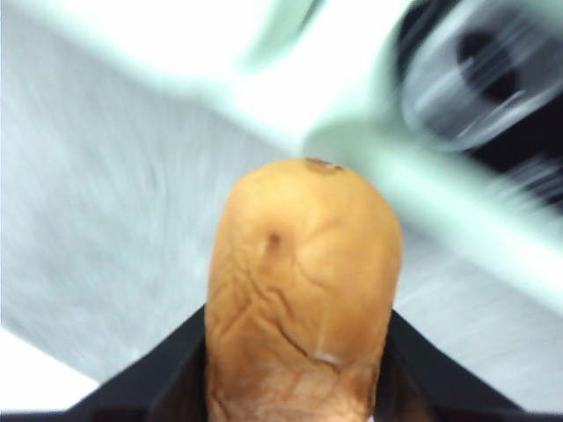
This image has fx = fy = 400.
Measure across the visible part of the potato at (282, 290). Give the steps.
Actual span ≈ 4.4 cm
Edges: (208, 290), (395, 290)
Span in pixels = 395 - 208 = 187 px
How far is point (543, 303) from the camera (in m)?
0.190
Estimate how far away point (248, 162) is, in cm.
19.5
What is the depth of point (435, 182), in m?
0.131
